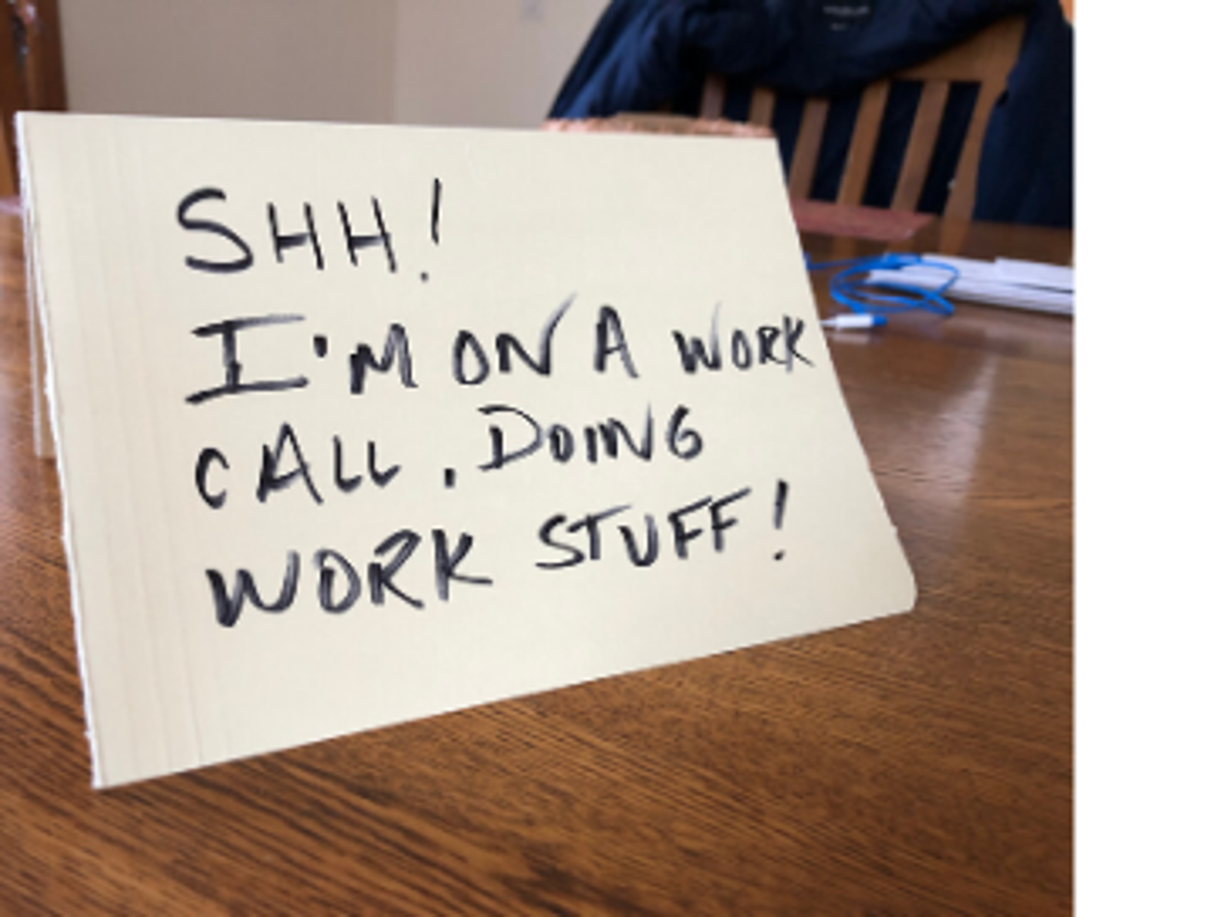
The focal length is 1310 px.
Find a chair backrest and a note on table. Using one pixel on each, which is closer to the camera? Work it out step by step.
Chair backrest: at (922, 136), depth ≈ 143.0 cm
Note on table: at (426, 419), depth ≈ 30.7 cm
Compare the depths: 30.7 < 143.0
Answer: note on table
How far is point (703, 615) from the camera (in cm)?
32.1
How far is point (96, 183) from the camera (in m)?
0.284
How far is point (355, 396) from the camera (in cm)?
30.0
